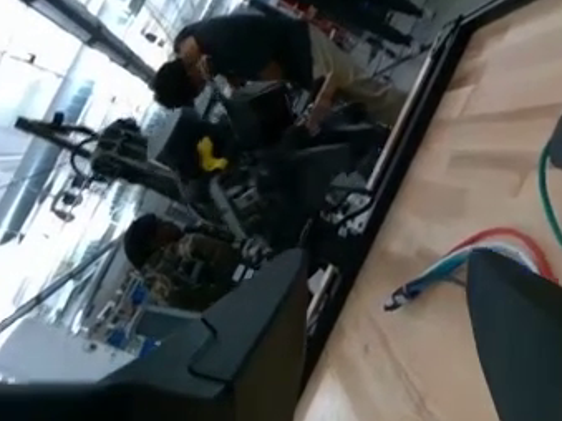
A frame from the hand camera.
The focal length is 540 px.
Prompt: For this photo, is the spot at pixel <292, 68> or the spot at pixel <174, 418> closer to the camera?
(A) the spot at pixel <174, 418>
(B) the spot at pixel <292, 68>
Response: A

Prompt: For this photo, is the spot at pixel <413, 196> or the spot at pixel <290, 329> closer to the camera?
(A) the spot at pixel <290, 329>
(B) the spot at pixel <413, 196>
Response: A

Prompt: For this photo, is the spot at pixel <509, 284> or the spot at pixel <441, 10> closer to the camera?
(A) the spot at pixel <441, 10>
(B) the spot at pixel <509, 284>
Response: B

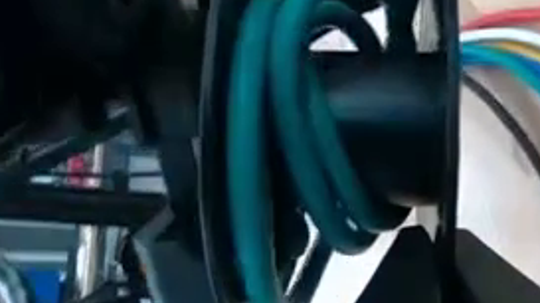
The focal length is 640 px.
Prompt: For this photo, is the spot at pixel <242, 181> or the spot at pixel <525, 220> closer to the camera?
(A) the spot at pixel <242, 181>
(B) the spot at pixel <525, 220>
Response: A

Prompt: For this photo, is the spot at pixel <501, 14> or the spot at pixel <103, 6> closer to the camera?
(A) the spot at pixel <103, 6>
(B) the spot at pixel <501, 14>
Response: A

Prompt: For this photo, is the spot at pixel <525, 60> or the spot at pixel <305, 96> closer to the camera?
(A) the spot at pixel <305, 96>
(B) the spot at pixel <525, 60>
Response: A

